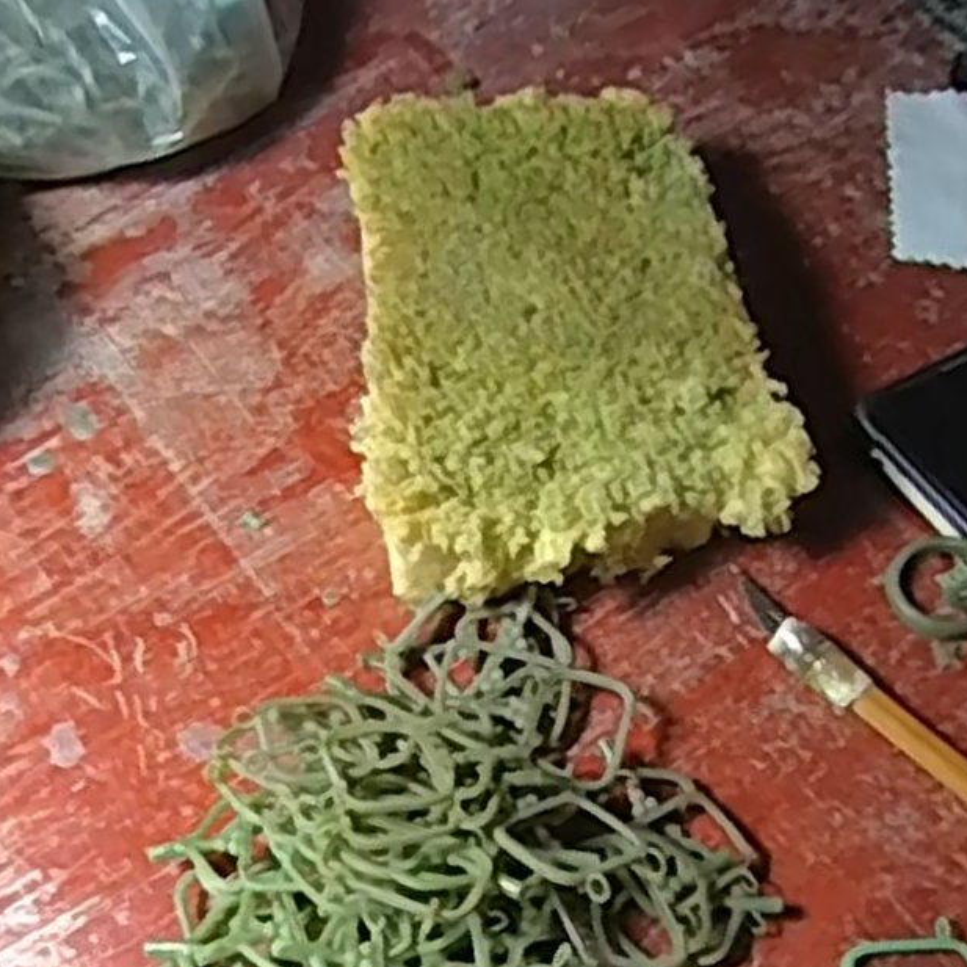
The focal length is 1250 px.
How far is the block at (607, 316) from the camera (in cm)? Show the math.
Endpoints: (558, 94), (558, 583)
Real size: about 12.0 cm
Size in pixels = 583 - 94 = 489 px
Depth = focal length * real size / size in pixels = 1250 * 12.0 / 489 = 30.7 cm
